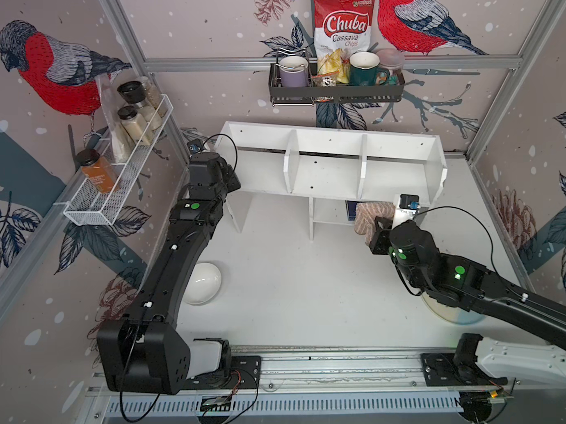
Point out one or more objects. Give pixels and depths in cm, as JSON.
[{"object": "white ceramic bowl", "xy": [205, 283], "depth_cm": 87.8}]
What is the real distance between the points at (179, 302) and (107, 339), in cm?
9.6
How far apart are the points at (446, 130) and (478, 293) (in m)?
0.886
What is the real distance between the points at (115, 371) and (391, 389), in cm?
61.0
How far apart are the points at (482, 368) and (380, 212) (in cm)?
37.9
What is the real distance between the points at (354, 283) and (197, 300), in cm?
45.6
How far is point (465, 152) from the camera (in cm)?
127.5
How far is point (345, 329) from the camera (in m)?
0.825
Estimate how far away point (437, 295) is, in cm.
51.1
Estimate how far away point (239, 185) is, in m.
0.734
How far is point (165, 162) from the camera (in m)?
1.130
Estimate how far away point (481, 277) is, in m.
0.501
